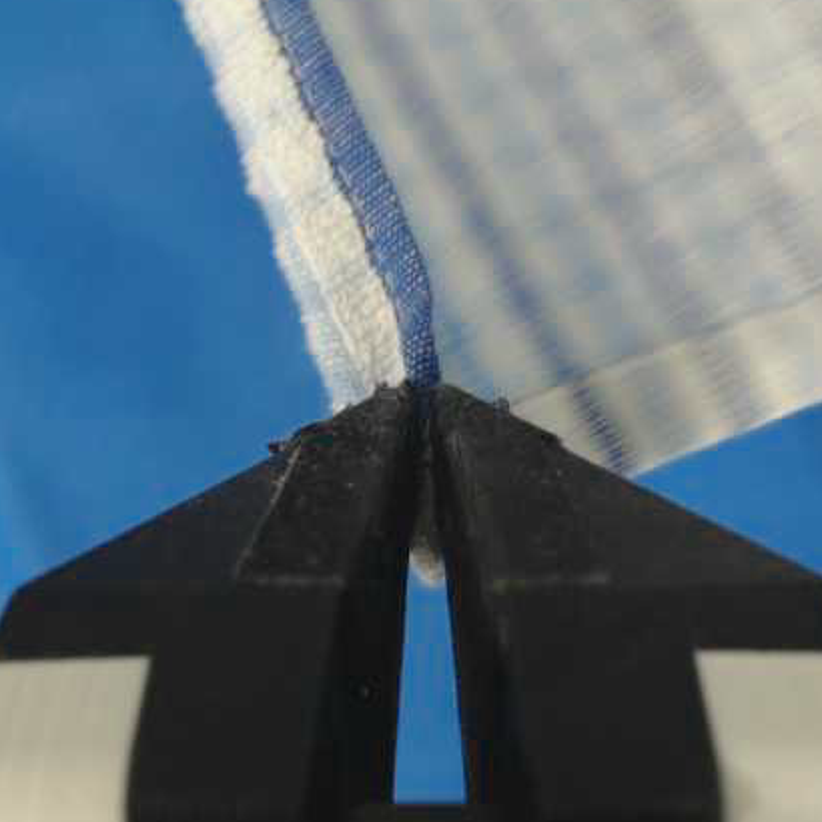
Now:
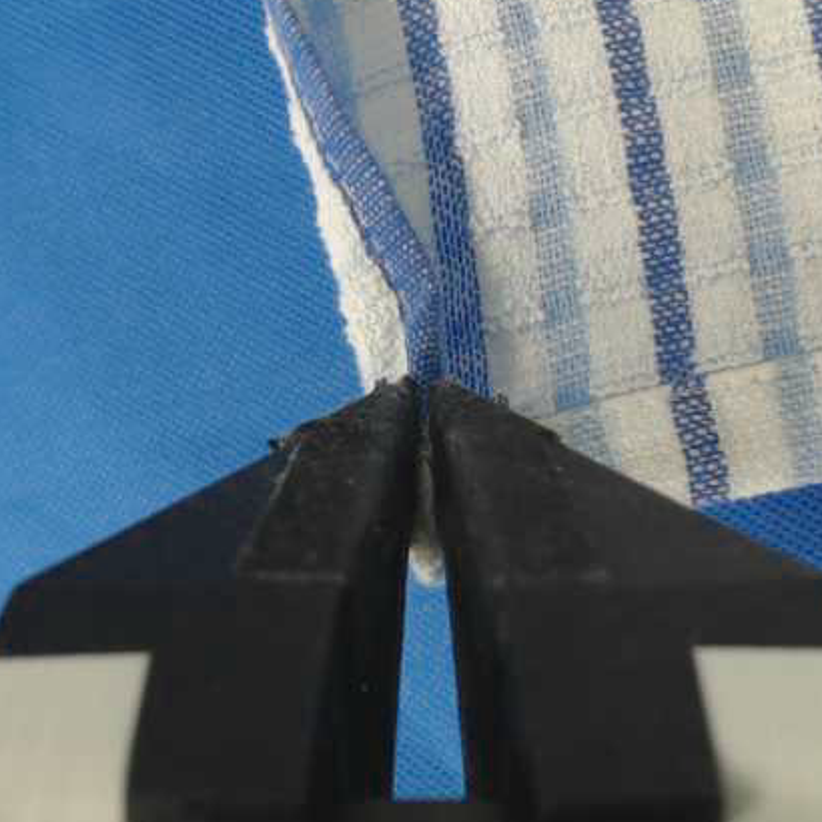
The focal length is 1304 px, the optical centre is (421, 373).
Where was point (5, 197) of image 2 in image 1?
out of view
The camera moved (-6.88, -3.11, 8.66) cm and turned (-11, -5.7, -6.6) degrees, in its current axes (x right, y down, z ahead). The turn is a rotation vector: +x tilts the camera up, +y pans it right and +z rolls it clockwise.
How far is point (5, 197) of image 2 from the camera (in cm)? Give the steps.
Match in image 1: out of view, so can't triangulate
Depth by eye ≈ 22.5 cm
